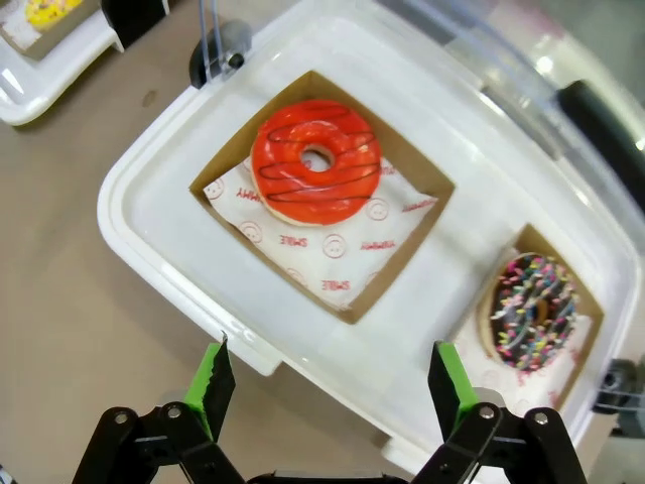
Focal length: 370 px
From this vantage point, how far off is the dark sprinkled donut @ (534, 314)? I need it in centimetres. 24.9 cm.
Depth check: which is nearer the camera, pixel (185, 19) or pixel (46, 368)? Pixel (46, 368) is nearer the lens.
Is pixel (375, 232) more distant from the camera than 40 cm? no
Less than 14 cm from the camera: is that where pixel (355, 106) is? no
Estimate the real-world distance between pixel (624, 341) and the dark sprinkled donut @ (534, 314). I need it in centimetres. approx 20.2 cm
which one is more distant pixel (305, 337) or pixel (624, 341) That would be pixel (624, 341).
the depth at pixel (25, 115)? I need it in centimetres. 22.0 cm, roughly.
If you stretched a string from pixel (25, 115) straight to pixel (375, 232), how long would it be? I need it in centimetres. Estimated: 31.5 cm.
